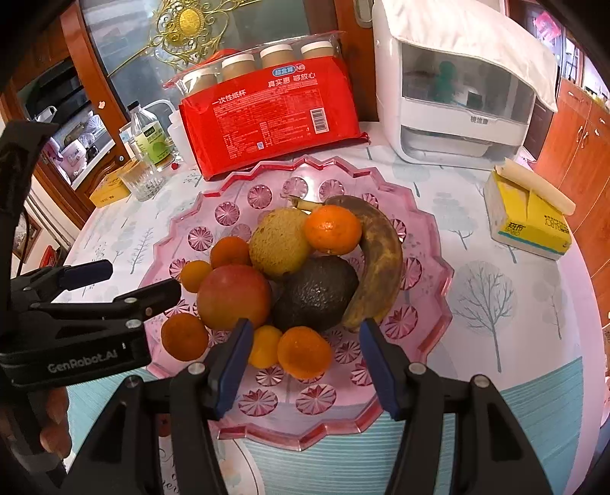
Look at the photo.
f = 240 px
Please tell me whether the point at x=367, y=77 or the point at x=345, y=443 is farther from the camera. the point at x=367, y=77
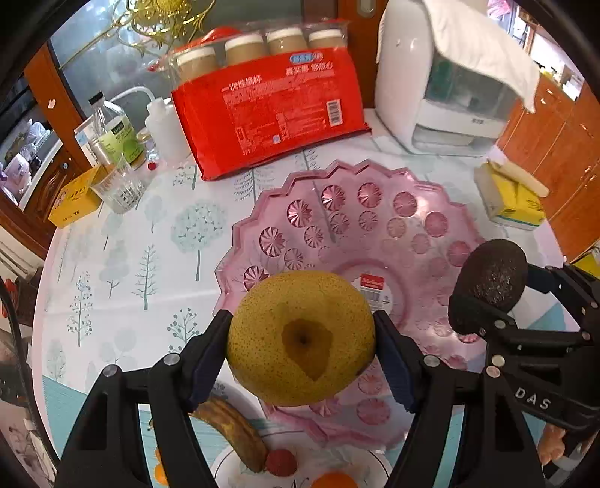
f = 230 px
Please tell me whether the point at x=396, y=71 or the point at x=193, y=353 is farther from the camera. the point at x=396, y=71
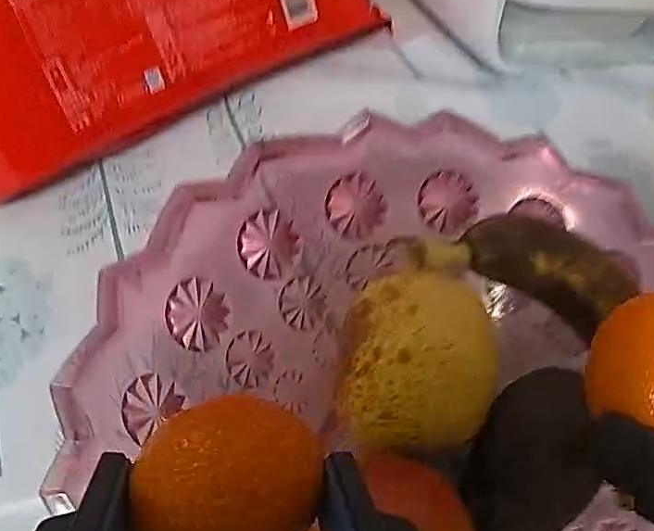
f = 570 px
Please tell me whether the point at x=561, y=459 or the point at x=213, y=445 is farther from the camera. the point at x=561, y=459
